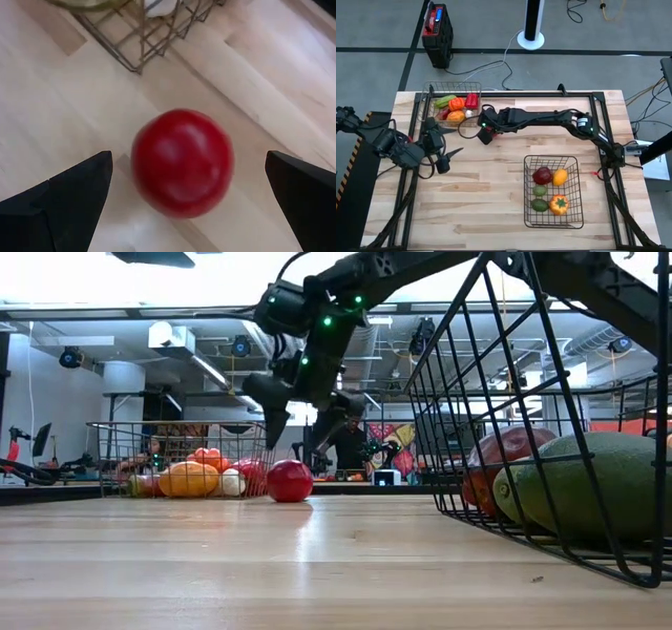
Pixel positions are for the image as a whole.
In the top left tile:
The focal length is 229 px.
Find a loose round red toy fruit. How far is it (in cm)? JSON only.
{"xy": [182, 162], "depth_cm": 12.8}
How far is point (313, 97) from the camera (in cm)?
20.2
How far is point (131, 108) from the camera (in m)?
0.19
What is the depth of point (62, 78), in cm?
19.4
